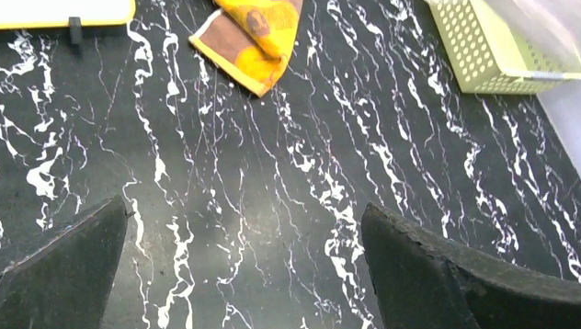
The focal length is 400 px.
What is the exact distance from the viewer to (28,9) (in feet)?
1.339

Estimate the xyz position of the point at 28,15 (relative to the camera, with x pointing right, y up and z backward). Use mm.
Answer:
(-292, 168, -409)

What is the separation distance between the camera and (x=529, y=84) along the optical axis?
72.1 cm

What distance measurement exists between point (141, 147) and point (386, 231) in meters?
0.386

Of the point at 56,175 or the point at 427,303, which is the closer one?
the point at 427,303

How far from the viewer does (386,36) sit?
685mm

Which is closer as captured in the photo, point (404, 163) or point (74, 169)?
point (74, 169)

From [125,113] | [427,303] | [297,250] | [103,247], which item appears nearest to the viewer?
[427,303]

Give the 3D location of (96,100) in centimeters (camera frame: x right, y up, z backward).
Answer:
(-22.9, 7.5, -44.5)

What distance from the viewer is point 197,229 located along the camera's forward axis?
446 millimetres

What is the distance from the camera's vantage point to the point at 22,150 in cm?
39.4

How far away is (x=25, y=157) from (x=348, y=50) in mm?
479

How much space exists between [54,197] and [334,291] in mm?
336

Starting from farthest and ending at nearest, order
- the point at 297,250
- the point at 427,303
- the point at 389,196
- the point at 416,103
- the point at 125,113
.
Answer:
the point at 416,103
the point at 389,196
the point at 297,250
the point at 125,113
the point at 427,303

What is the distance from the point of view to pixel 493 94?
74.4 cm

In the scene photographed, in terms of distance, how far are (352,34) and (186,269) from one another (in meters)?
0.451

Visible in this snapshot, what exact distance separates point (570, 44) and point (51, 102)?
0.843 metres

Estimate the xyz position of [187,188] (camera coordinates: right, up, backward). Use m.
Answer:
(-0.120, -0.029, -0.457)

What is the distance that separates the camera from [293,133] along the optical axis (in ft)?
1.782

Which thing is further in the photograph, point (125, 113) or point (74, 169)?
point (125, 113)

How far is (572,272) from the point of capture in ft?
2.181

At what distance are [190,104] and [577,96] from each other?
713 mm

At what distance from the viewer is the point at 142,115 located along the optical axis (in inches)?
18.24
